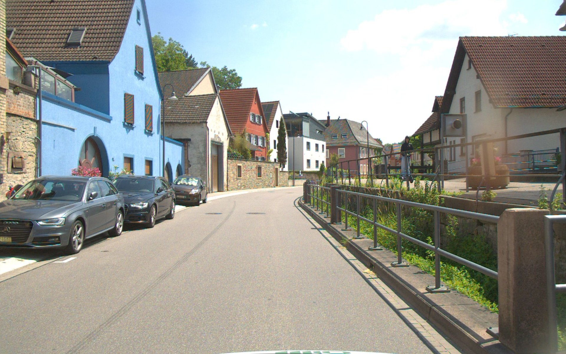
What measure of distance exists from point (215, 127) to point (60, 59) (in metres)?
19.5

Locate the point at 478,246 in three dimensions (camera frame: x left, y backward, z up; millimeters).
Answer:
(-2970, -7429, -1077)

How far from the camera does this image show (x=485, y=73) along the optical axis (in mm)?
29193

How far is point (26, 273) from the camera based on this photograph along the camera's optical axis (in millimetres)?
7428

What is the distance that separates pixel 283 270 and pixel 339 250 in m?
2.50

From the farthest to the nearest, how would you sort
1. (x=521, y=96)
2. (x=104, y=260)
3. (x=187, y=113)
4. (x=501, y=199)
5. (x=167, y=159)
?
(x=187, y=113)
(x=167, y=159)
(x=521, y=96)
(x=104, y=260)
(x=501, y=199)

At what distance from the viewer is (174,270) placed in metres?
7.83

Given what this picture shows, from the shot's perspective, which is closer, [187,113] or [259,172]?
[187,113]

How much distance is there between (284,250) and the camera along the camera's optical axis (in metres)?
10.1

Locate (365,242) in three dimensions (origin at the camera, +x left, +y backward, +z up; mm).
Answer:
(-1674, -10196, -1391)

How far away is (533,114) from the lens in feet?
90.7

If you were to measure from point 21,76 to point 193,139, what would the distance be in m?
23.5

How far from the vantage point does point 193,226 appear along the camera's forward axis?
14.7 meters

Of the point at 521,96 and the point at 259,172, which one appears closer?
the point at 521,96

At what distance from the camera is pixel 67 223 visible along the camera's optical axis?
8.90 meters

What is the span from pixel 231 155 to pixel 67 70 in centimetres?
3025

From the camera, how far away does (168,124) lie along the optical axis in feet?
126

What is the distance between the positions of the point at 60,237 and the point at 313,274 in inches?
189

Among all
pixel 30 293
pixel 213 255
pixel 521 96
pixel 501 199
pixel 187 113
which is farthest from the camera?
pixel 187 113

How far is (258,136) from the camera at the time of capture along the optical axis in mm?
59257

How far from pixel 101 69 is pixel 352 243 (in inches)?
648

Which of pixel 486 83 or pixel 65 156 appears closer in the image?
pixel 65 156

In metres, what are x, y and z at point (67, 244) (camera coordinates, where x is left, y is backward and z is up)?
(4.13, -8.92, -1.26)
